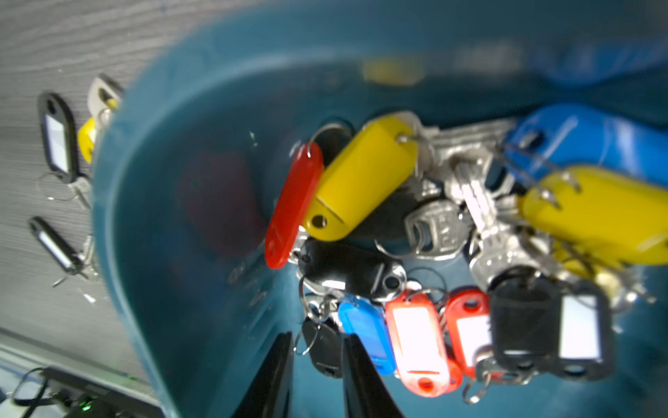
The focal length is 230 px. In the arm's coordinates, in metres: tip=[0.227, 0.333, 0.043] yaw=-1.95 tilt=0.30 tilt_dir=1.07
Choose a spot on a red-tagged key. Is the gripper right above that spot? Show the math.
Red-tagged key: pixel (307, 167)
Going straight down, the gripper lands at: (338, 303)
Offset right in the image ≈ -0.009 m
Offset up in the image ≈ 0.065 m
Image right, in the arm's axes = (cos(yaw), sin(yaw)) = (cos(-1.95), sin(-1.95)) = (-0.370, -0.929)
Image up, in the arm's axes = (-sin(yaw), cos(yaw)) = (0.929, -0.370)
Move = offset right × image right + offset up × image up = -0.009 × (-0.370, -0.929) + 0.065 × (0.929, -0.370) = (0.064, -0.016) m
New position = tip + move = (0.227, 0.333) + (0.064, -0.016) = (0.291, 0.317) m
Length of the move = √(0.064² + (-0.016)²) = 0.066 m
Lined up (within 0.02 m)? 0.066 ≥ 0.02, so no
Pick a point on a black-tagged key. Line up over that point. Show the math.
Black-tagged key: pixel (339, 266)
Going straight down, the gripper lands at: (338, 303)
Offset right in the image ≈ 0.001 m
Offset up in the image ≈ 0.023 m
Image right, in the arm's axes = (cos(yaw), sin(yaw)) = (cos(-1.95), sin(-1.95)) = (-0.370, -0.929)
Image up, in the arm's axes = (-sin(yaw), cos(yaw)) = (0.929, -0.370)
Move = offset right × image right + offset up × image up = 0.001 × (-0.370, -0.929) + 0.023 × (0.929, -0.370) = (0.021, -0.009) m
New position = tip + move = (0.227, 0.333) + (0.021, -0.009) = (0.248, 0.324) m
Length of the move = √(0.021² + (-0.009)²) = 0.023 m
Lined up already (within 0.02 m)? 0.023 ≥ 0.02, so no
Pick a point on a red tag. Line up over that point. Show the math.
Red tag: pixel (430, 373)
Going straight down, the gripper lands at: (338, 303)
Offset right in the image ≈ 0.046 m
Offset up in the image ≈ -0.027 m
Image right, in the arm's axes = (cos(yaw), sin(yaw)) = (cos(-1.95), sin(-1.95)) = (-0.370, -0.929)
Image up, in the arm's axes = (-sin(yaw), cos(yaw)) = (0.929, -0.370)
Move = offset right × image right + offset up × image up = 0.046 × (-0.370, -0.929) + (-0.027) × (0.929, -0.370) = (-0.042, -0.033) m
New position = tip + move = (0.227, 0.333) + (-0.042, -0.033) = (0.185, 0.300) m
Length of the move = √((-0.042)² + (-0.033)²) = 0.053 m
Lined up already (within 0.02 m)? 0.053 ≥ 0.02, so no
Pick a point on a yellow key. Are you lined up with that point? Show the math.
Yellow key: pixel (374, 164)
Going straight down, the gripper lands at: (338, 303)
Offset right in the image ≈ 0.013 m
Offset up in the image ≈ 0.069 m
Image right, in the arm's axes = (cos(yaw), sin(yaw)) = (cos(-1.95), sin(-1.95)) = (-0.370, -0.929)
Image up, in the arm's axes = (-sin(yaw), cos(yaw)) = (0.929, -0.370)
Move = offset right × image right + offset up × image up = 0.013 × (-0.370, -0.929) + 0.069 × (0.929, -0.370) = (0.059, -0.038) m
New position = tip + move = (0.227, 0.333) + (0.059, -0.038) = (0.286, 0.295) m
Length of the move = √(0.059² + (-0.038)²) = 0.070 m
Lined up (within 0.02 m)? 0.070 ≥ 0.02, so no
